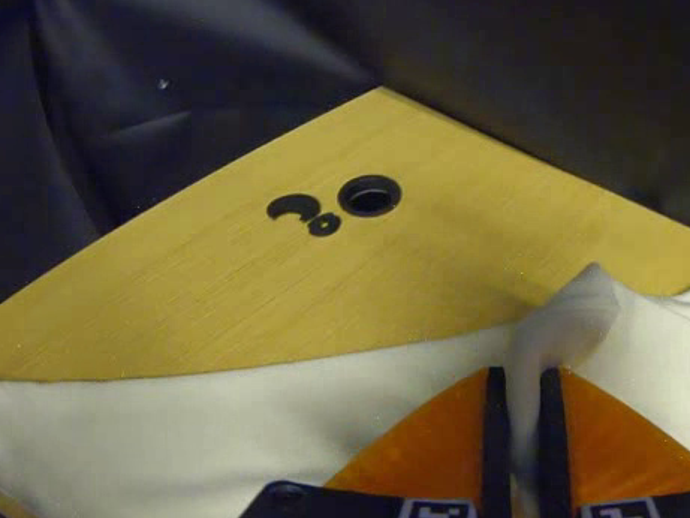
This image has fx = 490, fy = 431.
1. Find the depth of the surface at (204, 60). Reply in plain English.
Roughly 505 millimeters.
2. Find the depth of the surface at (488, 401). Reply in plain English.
Roughly 127 millimeters.
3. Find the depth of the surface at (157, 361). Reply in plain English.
Roughly 350 millimeters.
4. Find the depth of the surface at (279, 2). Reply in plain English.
Roughly 432 millimeters.
